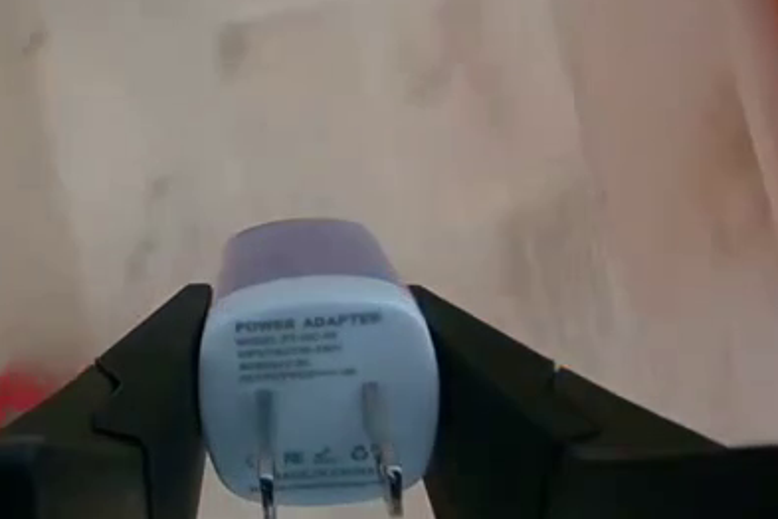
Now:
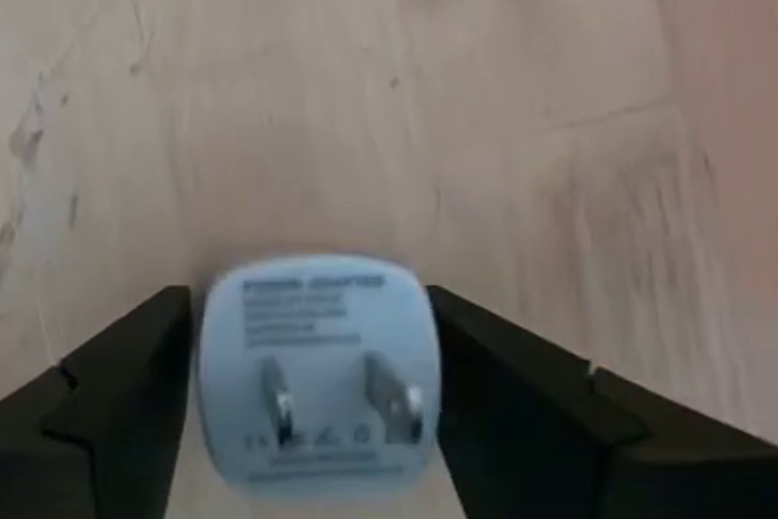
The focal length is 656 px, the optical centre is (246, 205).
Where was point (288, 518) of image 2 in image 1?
hidden
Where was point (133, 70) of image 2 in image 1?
[227, 140]
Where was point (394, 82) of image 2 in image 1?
[399, 150]
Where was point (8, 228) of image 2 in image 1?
[144, 244]
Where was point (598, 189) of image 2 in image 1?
[534, 223]
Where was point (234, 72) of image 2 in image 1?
[293, 142]
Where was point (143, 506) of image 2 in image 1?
on the gripper
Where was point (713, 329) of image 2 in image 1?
[611, 318]
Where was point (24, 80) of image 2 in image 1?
[155, 146]
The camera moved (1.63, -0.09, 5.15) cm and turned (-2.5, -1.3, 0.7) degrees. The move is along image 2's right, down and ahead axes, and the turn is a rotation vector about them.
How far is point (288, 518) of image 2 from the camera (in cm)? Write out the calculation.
Match in image 1: hidden, so can't triangulate
Depth ~ 10.2 cm
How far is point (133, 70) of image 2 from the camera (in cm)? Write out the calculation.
Match in image 1: (227, 140)
Lens distortion: small
With the camera's turn undone = (227, 140) rotated by (2.5, 1.3, -0.7) degrees = (241, 111)
Parallax in x = 241 - 133 = 108 px
Pixels from centre = 241 - 246 = -5 px
Depth = (focal length * move right - pixels from centre * move ahead) / parallax = (656 * 1.63 - (-5) * 5.15) / 108 = (1069.28 - (-25.75)) / 108 = 1095.03 / 108 = 10.1 cm
